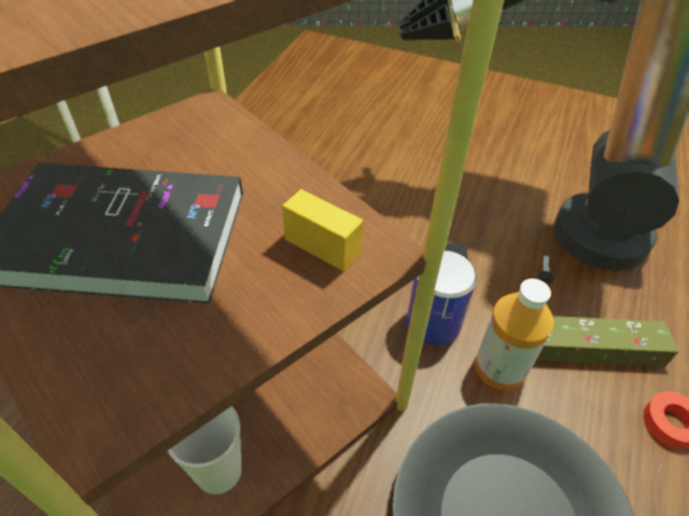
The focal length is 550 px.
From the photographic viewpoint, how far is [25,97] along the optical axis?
173mm

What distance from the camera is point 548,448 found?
61.5 centimetres

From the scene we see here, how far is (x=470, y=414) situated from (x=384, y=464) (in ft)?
0.377

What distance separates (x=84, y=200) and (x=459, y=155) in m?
0.314

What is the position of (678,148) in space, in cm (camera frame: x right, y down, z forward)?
(62.2, -20.3, 101.7)

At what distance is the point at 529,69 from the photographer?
2463 mm

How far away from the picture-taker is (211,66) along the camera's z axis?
0.601m

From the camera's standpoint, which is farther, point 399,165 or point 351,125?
point 351,125

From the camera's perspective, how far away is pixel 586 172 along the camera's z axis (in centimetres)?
96.4

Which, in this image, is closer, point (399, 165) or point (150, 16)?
point (150, 16)

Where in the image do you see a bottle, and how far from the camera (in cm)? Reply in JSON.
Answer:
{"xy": [515, 337], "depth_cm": 59.7}

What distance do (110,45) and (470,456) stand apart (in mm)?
568

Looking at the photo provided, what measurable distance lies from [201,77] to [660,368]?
2146 millimetres

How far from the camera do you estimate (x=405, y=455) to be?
1.950ft

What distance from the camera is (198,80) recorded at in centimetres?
233.9

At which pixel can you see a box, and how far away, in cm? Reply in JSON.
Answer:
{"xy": [322, 229], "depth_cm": 42.7}

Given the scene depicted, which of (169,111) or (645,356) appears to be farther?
(645,356)

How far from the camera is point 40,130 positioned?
207.4cm

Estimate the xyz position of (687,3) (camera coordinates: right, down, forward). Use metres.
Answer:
(0.354, -0.263, 0.564)
